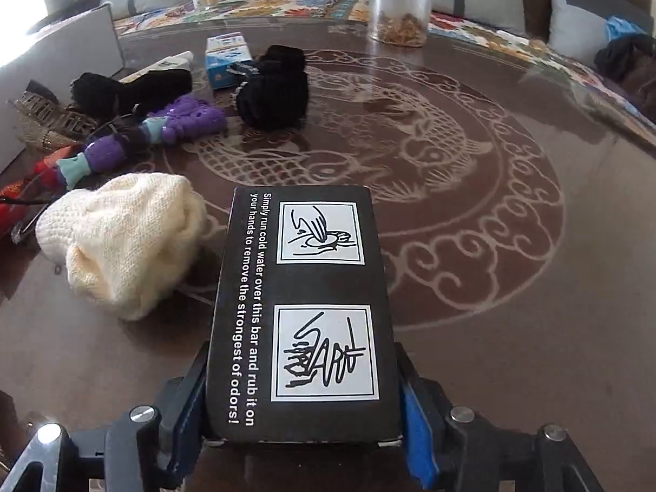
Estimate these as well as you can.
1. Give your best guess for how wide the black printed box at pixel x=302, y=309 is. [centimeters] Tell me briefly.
To grasp the black printed box at pixel x=302, y=309, the gripper must open about 5.5 cm.
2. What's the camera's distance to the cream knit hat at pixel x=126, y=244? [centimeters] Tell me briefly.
Measured from the camera, the cream knit hat at pixel x=126, y=244 is 11.6 cm away.
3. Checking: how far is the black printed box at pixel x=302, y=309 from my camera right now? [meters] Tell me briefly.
The distance from the camera to the black printed box at pixel x=302, y=309 is 0.102 m.
